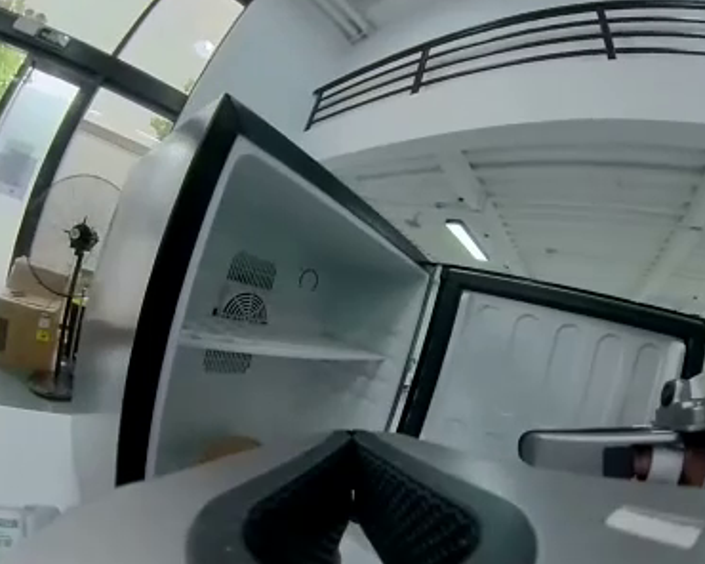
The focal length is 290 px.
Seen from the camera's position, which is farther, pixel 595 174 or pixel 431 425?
pixel 595 174

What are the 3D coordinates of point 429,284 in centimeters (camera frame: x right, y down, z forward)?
(12.6, 0.4, 46.1)

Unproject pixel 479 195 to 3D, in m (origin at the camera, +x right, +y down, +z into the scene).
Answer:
(1.217, -0.839, 2.595)

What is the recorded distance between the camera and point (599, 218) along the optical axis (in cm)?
221.3

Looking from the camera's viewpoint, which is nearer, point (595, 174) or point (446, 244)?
point (595, 174)

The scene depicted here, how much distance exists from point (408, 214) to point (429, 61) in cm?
171.5

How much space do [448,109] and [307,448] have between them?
2.255 metres

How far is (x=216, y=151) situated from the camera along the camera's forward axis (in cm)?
17.1

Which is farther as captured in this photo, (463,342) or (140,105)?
(140,105)

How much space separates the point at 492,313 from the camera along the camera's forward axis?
0.402 meters

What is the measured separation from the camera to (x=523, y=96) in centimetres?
147.2

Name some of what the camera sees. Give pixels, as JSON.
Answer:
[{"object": "open fridge", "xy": [273, 357]}]

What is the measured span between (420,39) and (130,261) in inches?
135.10

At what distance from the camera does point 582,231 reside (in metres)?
2.566

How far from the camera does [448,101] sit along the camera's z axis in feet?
6.047

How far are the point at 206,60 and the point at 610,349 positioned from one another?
155.99 inches

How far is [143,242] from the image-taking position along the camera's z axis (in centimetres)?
18.1

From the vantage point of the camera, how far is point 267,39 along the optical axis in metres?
2.749
